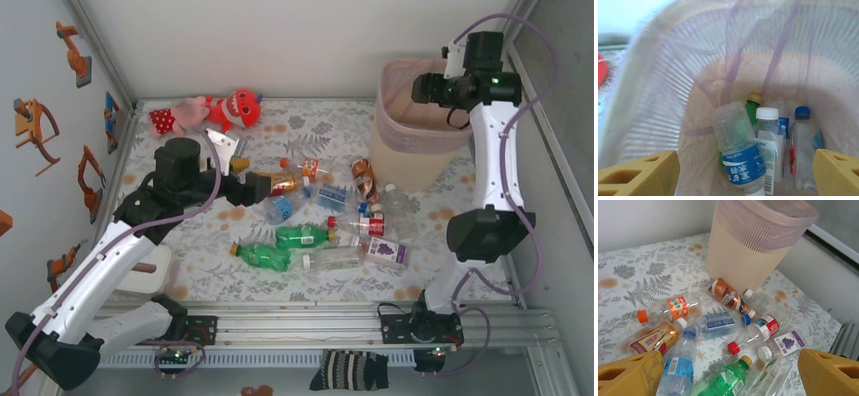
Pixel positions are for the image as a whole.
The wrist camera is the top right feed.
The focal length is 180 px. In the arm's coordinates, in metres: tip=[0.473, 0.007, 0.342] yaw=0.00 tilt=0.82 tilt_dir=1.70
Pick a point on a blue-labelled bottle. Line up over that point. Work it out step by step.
Blue-labelled bottle: pixel (736, 143)
Going straight down, the gripper lands at: (764, 159)
Gap right in the image ≈ -0.041 m
Gap up in the image ≈ 0.023 m
Image right, in the arm's axes = (cos(yaw), sin(yaw)) = (cos(0.00), sin(0.00)) = (1.000, 0.000)
Image up, in the arm's axes = (-sin(yaw), cos(yaw)) = (0.000, 1.000)
Move = gap right × image right + gap up × image up = -0.041 × (1.000, 0.000) + 0.023 × (0.000, 1.000) = (-0.041, 0.023) m
New position = tip + move = (0.473, 0.007) + (-0.041, 0.023) = (0.432, 0.030) m
Distance to move = √((-0.041)² + 0.023²) = 0.047 m
Lined up already (within 0.02 m)? 0.047 ≥ 0.02, so no
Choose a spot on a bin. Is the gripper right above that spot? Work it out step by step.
Bin: pixel (658, 75)
Going straight down, the gripper lands at: (764, 159)
Gap right in the image ≈ -0.095 m
Gap up in the image ≈ 0.079 m
Image right, in the arm's axes = (cos(yaw), sin(yaw)) = (cos(0.00), sin(0.00)) = (1.000, 0.000)
Image up, in the arm's axes = (-sin(yaw), cos(yaw)) = (0.000, 1.000)
Move = gap right × image right + gap up × image up = -0.095 × (1.000, 0.000) + 0.079 × (0.000, 1.000) = (-0.095, 0.079) m
New position = tip + move = (0.473, 0.007) + (-0.095, 0.079) = (0.378, 0.086) m
Distance to move = √((-0.095)² + 0.079²) = 0.124 m
Lined up (within 0.02 m)? 0.124 ≥ 0.02, so no
